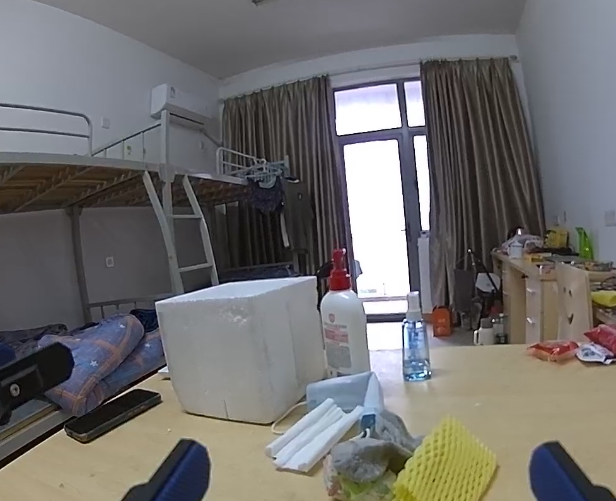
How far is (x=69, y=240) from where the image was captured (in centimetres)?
244.8

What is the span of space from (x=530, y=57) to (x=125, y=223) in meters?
3.888

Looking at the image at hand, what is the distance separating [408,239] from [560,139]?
1887 millimetres

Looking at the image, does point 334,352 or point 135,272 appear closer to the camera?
point 334,352

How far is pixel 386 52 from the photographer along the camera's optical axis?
149.22 inches

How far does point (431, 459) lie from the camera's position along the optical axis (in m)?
0.248

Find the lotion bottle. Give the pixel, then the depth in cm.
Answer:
(345,332), 47.9 cm

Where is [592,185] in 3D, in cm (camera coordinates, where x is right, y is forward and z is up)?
(172.6, 192.6, 51.0)

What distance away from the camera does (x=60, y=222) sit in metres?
2.385

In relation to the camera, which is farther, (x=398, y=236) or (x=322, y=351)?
(x=398, y=236)

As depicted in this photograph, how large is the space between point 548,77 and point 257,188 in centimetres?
258.9

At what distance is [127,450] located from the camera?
39.9 centimetres

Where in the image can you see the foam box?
(243, 344)

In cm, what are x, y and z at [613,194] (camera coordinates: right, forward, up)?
(162.6, 162.8, 41.1)

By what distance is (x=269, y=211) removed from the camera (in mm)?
3256

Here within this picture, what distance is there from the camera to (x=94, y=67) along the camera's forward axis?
2.672 meters

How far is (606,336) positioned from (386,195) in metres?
3.604

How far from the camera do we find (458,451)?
0.879 ft

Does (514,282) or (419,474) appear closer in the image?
(419,474)
